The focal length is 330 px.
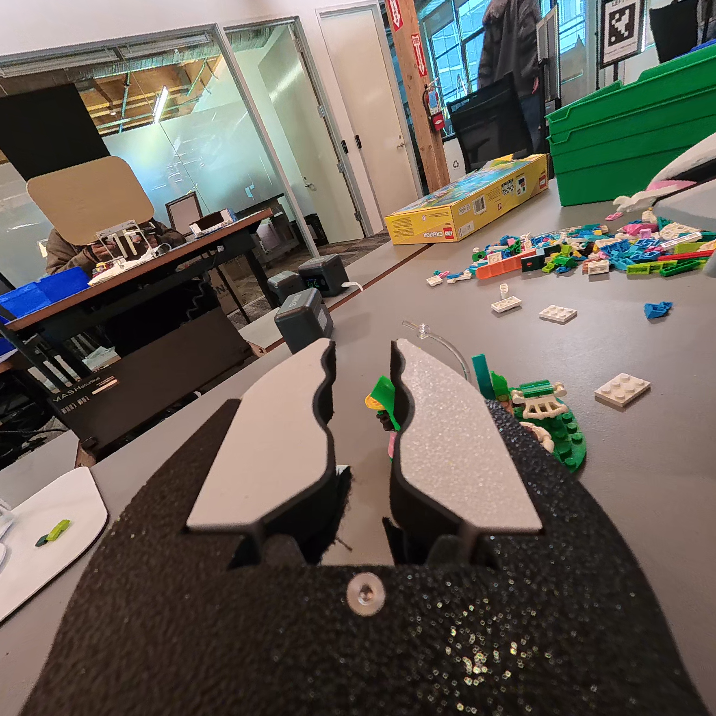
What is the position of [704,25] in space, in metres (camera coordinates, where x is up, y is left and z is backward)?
(2.464, -2.572, -2.458)

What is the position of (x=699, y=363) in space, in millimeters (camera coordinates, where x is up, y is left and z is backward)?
(-3, -204, -193)

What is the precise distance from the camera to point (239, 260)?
13.743 ft

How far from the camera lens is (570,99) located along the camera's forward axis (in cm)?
468.8

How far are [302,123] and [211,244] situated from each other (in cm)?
379.7

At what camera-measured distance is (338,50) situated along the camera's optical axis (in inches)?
158.82

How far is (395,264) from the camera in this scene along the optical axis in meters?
0.60

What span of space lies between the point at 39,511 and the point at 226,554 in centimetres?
40.2

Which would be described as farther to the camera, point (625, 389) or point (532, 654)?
point (625, 389)

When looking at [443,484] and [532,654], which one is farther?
[443,484]

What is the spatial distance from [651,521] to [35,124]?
67.19 inches

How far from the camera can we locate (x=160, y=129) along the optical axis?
3176 millimetres

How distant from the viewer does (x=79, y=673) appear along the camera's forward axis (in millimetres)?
44

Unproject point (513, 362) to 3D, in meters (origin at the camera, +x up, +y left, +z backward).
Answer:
(-0.003, -0.122, -0.255)

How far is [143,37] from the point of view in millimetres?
2951

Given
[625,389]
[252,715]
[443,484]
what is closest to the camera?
[252,715]

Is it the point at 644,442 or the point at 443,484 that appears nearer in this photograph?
the point at 443,484

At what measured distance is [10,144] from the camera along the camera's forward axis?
1.08 meters

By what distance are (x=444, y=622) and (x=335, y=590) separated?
16 mm

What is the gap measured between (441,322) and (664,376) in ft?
0.62

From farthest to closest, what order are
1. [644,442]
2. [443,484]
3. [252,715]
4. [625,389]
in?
[625,389], [644,442], [443,484], [252,715]

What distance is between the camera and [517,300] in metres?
0.32

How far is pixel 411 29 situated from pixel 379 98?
163.1 cm
